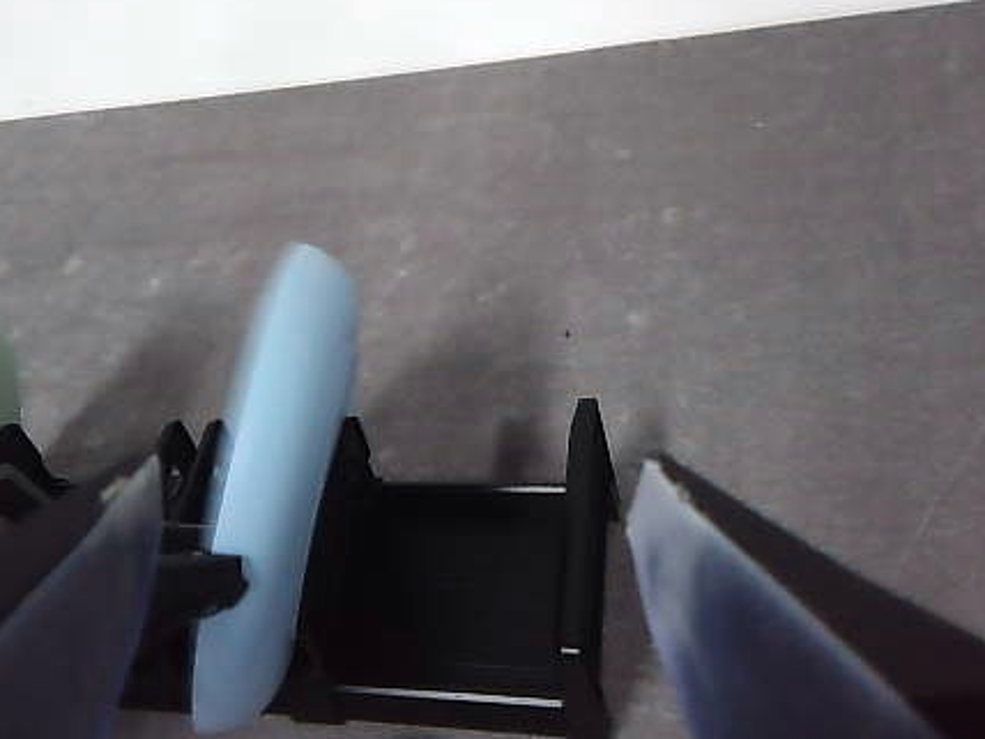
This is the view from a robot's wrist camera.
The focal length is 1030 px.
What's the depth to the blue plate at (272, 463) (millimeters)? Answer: It's 345 millimeters away.
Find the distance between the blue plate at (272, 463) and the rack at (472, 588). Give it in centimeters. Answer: Best guess: 17.7 centimeters.
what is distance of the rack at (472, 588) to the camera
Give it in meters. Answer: That's 0.482 meters.
